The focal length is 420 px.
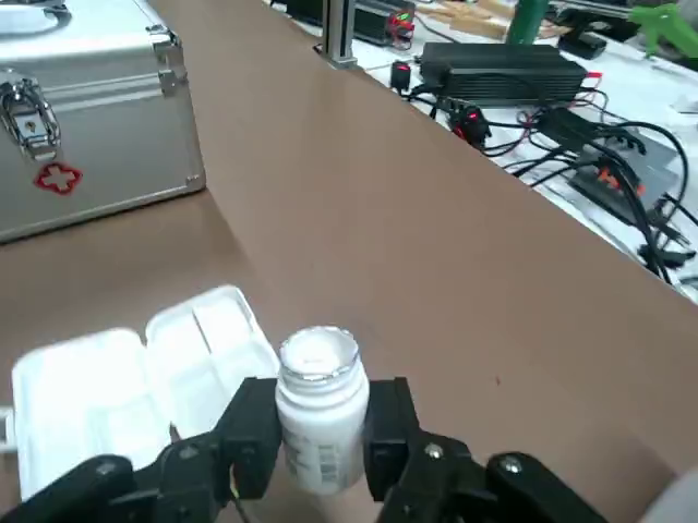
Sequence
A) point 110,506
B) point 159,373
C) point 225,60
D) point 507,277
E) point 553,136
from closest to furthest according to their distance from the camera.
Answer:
1. point 110,506
2. point 159,373
3. point 507,277
4. point 553,136
5. point 225,60

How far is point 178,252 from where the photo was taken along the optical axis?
385mm

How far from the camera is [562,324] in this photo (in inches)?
14.51

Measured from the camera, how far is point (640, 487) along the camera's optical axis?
0.278m

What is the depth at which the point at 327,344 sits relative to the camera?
124 millimetres

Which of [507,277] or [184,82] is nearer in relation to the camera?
[184,82]

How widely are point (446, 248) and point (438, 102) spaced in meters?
0.314

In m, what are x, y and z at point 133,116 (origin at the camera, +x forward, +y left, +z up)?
(0.356, 0.186, 0.128)

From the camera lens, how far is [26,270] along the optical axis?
35.5 centimetres

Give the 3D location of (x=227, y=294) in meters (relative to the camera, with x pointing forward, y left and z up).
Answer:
(0.332, 0.098, -0.023)

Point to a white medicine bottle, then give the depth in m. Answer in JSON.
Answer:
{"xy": [321, 420], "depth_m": 0.116}

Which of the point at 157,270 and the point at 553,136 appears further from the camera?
the point at 553,136

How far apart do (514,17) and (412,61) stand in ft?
0.751

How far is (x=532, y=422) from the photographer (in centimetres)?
30.3

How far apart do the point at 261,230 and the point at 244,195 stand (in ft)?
0.191

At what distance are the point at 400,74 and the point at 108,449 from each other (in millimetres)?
652

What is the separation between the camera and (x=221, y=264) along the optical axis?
0.381 meters

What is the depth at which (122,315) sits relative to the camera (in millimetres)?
333
